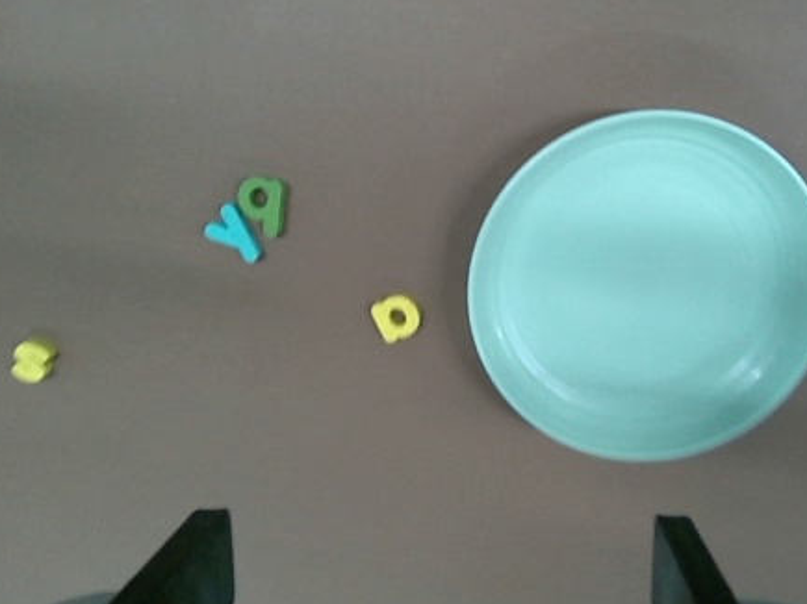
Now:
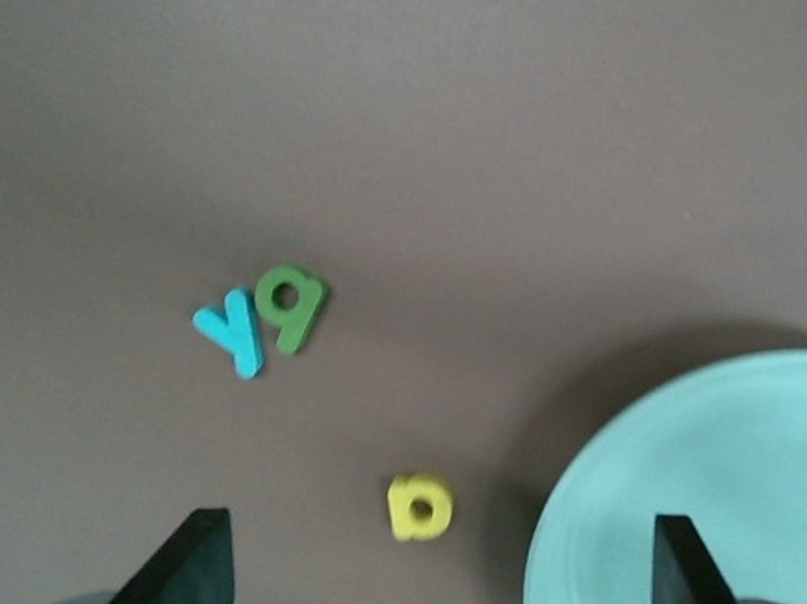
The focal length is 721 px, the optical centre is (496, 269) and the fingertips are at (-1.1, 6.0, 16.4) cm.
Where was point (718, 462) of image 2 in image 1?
[586, 221]
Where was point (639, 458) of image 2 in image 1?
[529, 232]
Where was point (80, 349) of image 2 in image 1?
[139, 279]
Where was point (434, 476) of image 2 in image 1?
[398, 291]
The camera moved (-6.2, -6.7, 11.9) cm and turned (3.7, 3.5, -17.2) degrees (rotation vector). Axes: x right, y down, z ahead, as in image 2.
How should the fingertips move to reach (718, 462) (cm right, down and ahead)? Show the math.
Same point in image 1: (586, 221)
Lens distortion: small
Corrected for the turn = (586, 221) rotated by (-3.7, -3.5, 17.2) degrees = (545, 289)
Parallax in x = 545 - 718 = -173 px
Pixels from centre = 545 - 496 = 49 px
Depth = (focal length * move right - pixels from centre * move ahead) / parallax = (721 * (-6.2) - 49 * 11.9) / (-173) = (-4470.2 - 583.1) / (-173) = -5053.3 / (-173) = 29.2 cm
Right of the camera = (x - centre x) * depth / focal length = (718 - 496) * 29.2 / 721 = 9.0 cm
Down from the camera = (y - centre y) * depth / focal length = (462 - 269) * 29.2 / 721 = 7.8 cm
From the fingertips = (right, down, depth) - fingertips = (9.0, 7.8, 29.2) - (-1.1, 6.0, 16.4) = (10.1, 1.8, 12.8) cm
Is that point where the fingertips would close? no
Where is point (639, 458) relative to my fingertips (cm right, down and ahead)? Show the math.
Same point in image 1: (529, 232)
Lens distortion: small
Corrected for the turn = (529, 232) rotated by (-3.7, -3.5, 17.2) degrees = (488, 283)
Parallax in y = 283 - 458 = -175 px
Pixels from centre = 283 - 269 = 14 px
Depth = (focal length * move down - pixels from centre * move ahead) / parallax = (721 * (-6.7) - 14 * 11.9) / (-175) = (-4830.7 - 166.6) / (-175) = -4997.3 / (-175) = 28.6 cm
Right of the camera = (x - centre x) * depth / focal length = (639 - 496) * 28.6 / 721 = 5.7 cm
Down from the camera = (y - centre y) * depth / focal length = (458 - 269) * 28.6 / 721 = 7.5 cm
From the fingertips = (right, down, depth) - fingertips = (5.7, 7.5, 28.6) - (-1.1, 6.0, 16.4) = (6.8, 1.5, 12.2) cm
Is that point where the fingertips would close? no
